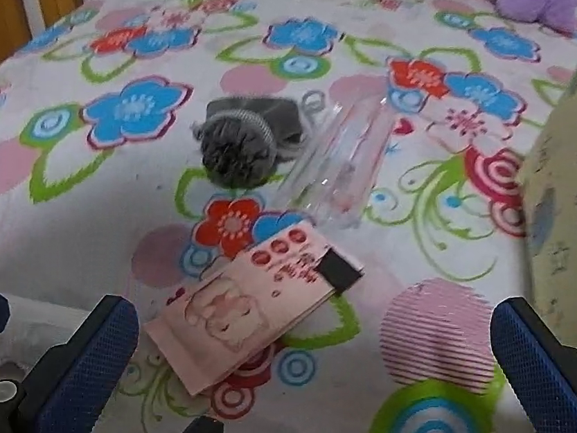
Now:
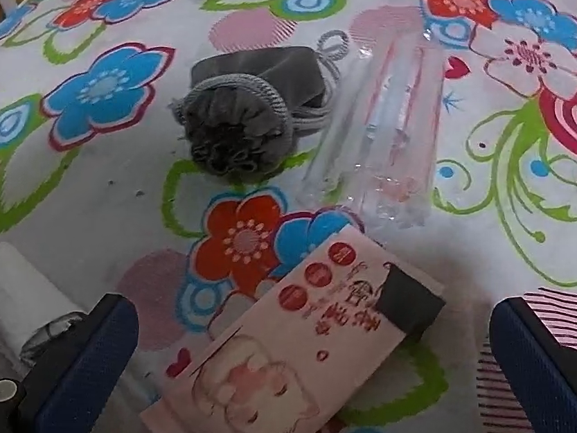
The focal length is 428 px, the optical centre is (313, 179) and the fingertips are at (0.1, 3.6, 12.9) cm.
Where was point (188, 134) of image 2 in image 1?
[202, 147]
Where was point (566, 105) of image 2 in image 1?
[486, 161]
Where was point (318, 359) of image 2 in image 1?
[273, 295]
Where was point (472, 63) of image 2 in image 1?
[417, 124]
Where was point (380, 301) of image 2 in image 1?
[319, 266]
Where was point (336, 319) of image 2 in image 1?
[288, 273]
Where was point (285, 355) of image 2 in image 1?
[251, 291]
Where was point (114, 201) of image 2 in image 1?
[139, 190]
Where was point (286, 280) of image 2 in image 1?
[257, 247]
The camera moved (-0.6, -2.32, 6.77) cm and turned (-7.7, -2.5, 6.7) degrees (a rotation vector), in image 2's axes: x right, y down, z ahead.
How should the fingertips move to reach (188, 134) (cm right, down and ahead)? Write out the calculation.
In image 1: (202, 147)
Lens distortion: small
Corrected for the turn = (202, 147) rotated by (7.7, 2.5, -6.7) degrees = (214, 101)
Shift in y = 101 - 134 = -33 px
Pixels from centre = 101 - 179 = -78 px
Depth = (focal length × move down - pixels from centre × move ahead) / shift = (428 × (-2.32) - (-78) × 6.77) / (-33) = (-992.96 - (-528.06)) / (-33) = -464.9 / (-33) = 14.1 cm
Right of the camera ≈ -4.3 cm
Down from the camera ≈ -1.6 cm
From the fingertips = (right, down, depth) - fingertips = (-4.3, -1.6, 14.1) - (0.1, 3.6, 12.9) = (-4.4, -5.2, 1.2) cm
Between the fingers? no
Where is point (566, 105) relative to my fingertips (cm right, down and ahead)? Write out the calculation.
In image 1: (486, 161)
Lens distortion: too large to triangulate
Estimated depth ≈ 18.3 cm
Right of the camera ≈ 12.5 cm
Down from the camera ≈ -3.7 cm
From the fingertips = (right, down, depth) - fingertips = (12.5, -3.7, 18.3) - (0.1, 3.6, 12.9) = (12.4, -7.3, 5.4) cm
Between the fingers? no
